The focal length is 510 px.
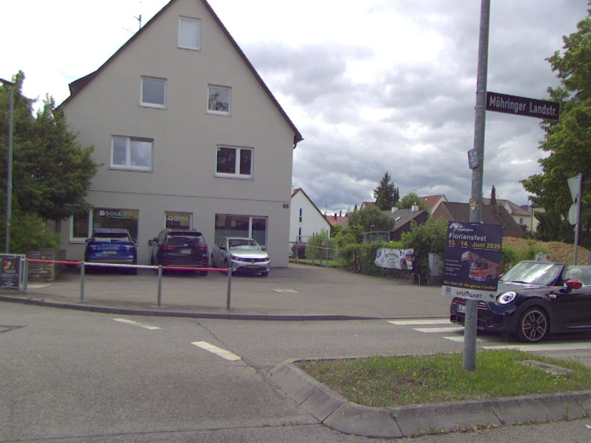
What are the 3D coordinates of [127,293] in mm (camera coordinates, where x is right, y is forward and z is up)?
(-4174, 12415, -1711)

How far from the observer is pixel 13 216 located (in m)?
16.4

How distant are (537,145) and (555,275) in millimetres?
7986

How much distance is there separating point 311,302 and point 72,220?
14.2 meters

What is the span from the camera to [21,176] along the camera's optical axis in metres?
16.6

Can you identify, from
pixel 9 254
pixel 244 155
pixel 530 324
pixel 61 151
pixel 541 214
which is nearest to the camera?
pixel 530 324

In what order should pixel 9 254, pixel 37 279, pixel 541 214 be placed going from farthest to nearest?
pixel 541 214 > pixel 37 279 > pixel 9 254

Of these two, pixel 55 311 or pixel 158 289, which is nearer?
pixel 55 311

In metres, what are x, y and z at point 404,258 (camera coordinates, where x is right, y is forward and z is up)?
(4.20, 20.26, -1.40)

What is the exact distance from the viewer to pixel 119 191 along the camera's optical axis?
73.9 feet

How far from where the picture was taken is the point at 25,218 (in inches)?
627

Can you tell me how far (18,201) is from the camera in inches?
673

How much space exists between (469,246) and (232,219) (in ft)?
79.6

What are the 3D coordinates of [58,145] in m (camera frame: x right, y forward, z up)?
(-8.67, 18.49, 2.66)

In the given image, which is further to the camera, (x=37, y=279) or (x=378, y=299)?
(x=37, y=279)

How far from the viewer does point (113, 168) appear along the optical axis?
22396 millimetres

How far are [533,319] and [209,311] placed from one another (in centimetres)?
621

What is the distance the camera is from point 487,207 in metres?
78.7

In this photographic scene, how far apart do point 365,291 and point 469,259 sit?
9821 millimetres

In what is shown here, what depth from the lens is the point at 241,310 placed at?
10865mm

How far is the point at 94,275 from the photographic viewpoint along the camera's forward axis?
16.5m

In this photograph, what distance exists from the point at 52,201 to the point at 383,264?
44.1 ft

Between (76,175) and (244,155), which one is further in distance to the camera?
(244,155)
